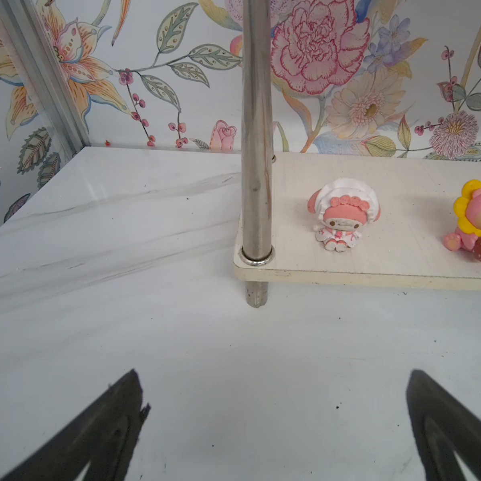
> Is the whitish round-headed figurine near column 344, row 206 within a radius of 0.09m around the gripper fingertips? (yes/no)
no
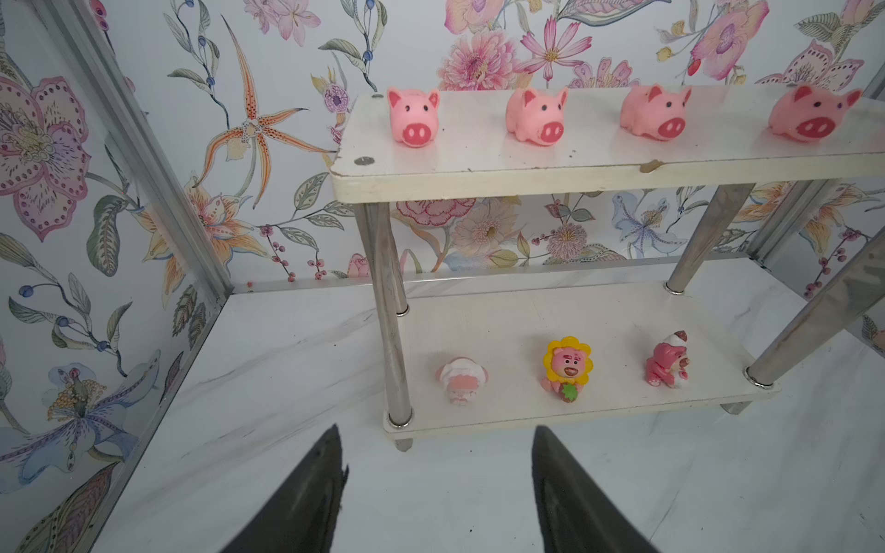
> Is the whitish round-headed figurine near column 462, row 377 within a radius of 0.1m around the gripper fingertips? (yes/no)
no
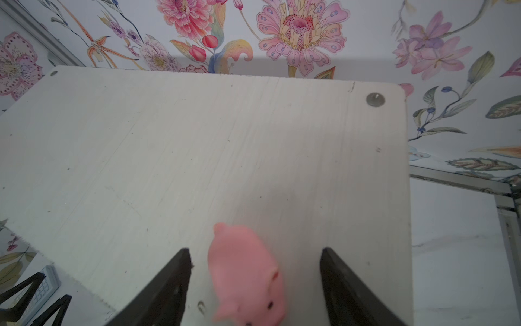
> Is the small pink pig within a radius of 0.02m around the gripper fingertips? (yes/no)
yes
